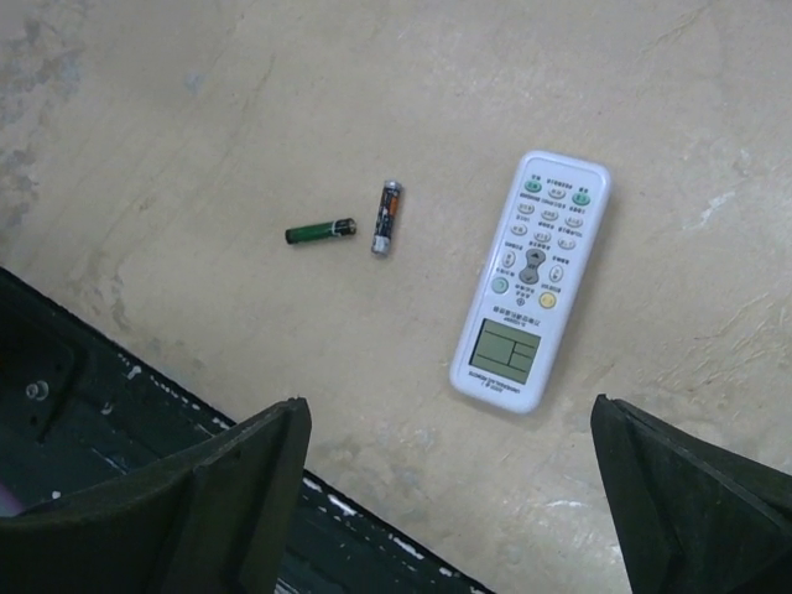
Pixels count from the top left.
Between saying the white remote control is on the photo's right and saying it is on the photo's left, which is accurate, the first or the second?
The first
From the viewpoint of someone looking back toward the camera, is the white remote control right of the dark battery @ [391, 188]?
No
